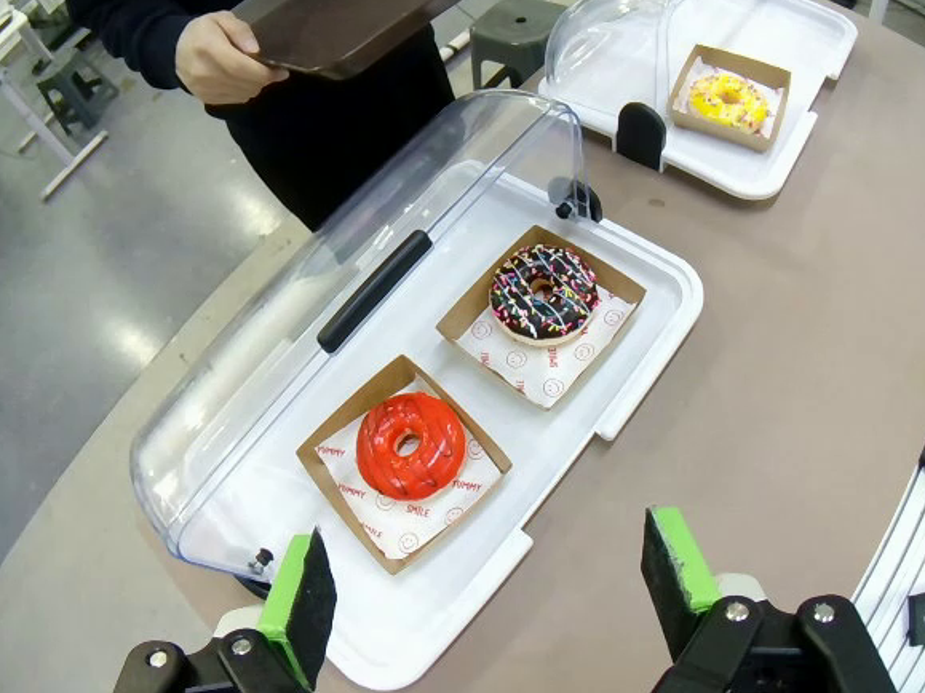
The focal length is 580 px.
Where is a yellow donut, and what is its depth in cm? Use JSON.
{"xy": [722, 99], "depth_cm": 57.1}
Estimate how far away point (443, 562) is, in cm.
44.5
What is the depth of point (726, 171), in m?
0.550
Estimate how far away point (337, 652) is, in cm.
41.6
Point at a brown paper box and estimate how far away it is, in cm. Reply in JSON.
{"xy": [400, 372], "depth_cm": 50.1}
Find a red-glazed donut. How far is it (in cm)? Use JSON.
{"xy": [411, 415], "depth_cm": 46.6}
